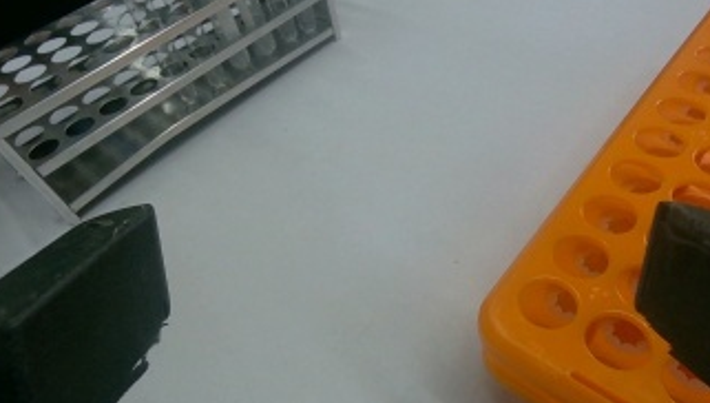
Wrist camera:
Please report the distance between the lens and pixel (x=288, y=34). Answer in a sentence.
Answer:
Seen from the camera, pixel (x=288, y=34) lies at a depth of 36.9 centimeters.
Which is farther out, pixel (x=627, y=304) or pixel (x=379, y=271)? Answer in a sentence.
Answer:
Ranking pixel (x=627, y=304) and pixel (x=379, y=271) by depth, the farther comes out as pixel (x=379, y=271).
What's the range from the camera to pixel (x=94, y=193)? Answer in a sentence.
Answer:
From the look of it, pixel (x=94, y=193) is 30.1 centimeters from the camera.
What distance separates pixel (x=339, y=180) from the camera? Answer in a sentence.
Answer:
The distance from the camera to pixel (x=339, y=180) comes out to 28.2 centimeters.
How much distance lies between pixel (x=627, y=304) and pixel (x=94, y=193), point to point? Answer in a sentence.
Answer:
Pixel (x=94, y=193) lies at a distance from pixel (x=627, y=304) of about 29.3 centimeters.
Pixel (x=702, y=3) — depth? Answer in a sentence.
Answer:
Pixel (x=702, y=3) appears at a camera distance of 33.3 centimeters.
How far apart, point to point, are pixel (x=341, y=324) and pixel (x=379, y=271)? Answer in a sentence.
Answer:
The distance of pixel (x=341, y=324) from pixel (x=379, y=271) is about 3.2 centimeters.
